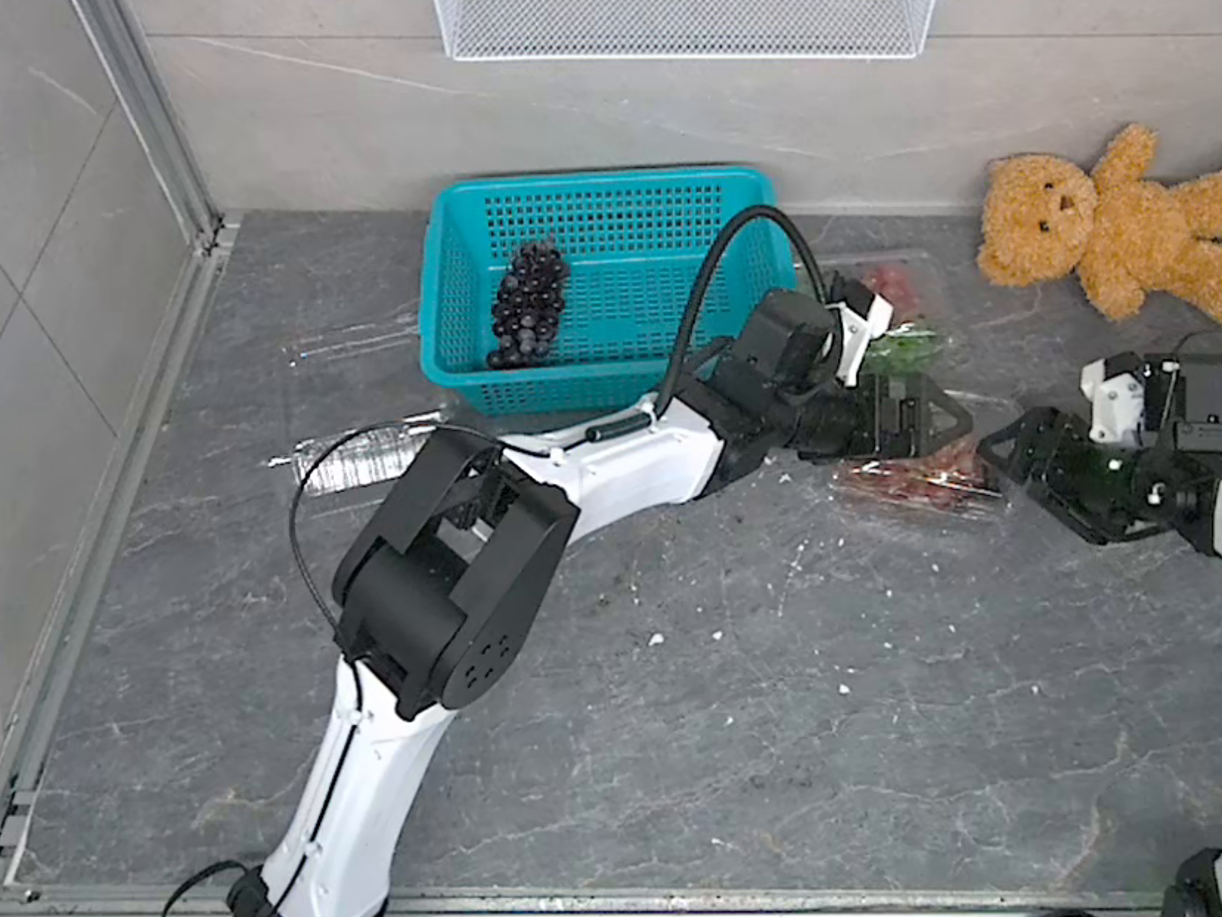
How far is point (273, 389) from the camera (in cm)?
106.5
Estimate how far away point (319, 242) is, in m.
1.22
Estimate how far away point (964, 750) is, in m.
0.86
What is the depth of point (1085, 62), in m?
1.11
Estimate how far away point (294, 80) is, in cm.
111.9
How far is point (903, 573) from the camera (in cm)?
96.0
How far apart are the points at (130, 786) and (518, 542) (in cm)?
52.0
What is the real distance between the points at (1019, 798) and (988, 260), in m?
0.55
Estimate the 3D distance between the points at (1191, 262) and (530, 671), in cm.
76.5
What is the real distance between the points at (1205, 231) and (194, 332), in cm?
107.8
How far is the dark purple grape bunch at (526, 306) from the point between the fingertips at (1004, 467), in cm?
49.1
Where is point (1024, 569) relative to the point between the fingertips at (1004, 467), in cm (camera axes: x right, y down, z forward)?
2.3, 9.3, 1.5
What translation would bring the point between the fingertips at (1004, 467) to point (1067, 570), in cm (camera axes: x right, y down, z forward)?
6.1, 9.4, 1.3
